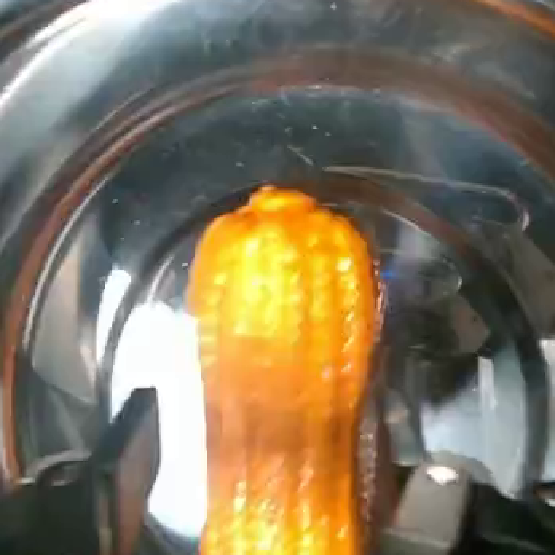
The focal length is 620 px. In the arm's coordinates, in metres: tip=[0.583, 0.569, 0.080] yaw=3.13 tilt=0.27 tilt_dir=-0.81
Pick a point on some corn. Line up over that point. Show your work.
Corn: pixel (279, 354)
Spot straight below the gripper: (303, 377)
Error right in the picture ≈ -0.006 m
Error up in the picture ≈ 0.008 m
Picture right, in the arm's axes = (cos(yaw), sin(yaw)) = (cos(3.13), sin(3.13)) = (-1.000, 0.012)
Picture up, in the arm's axes = (-sin(yaw), cos(yaw)) = (-0.012, -1.000)
Move = error right · picture right + error up · picture up = -0.006 · (-1.000, 0.012) + 0.008 · (-0.012, -1.000) = (0.006, -0.008) m
New position = tip + move = (0.583, 0.569) + (0.006, -0.008) = (0.589, 0.561) m
Distance to move = √(0.006² + (-0.008)²) = 0.010 m
Lined up before moving (within 0.02 m)? 0.010 < 0.02, so yes
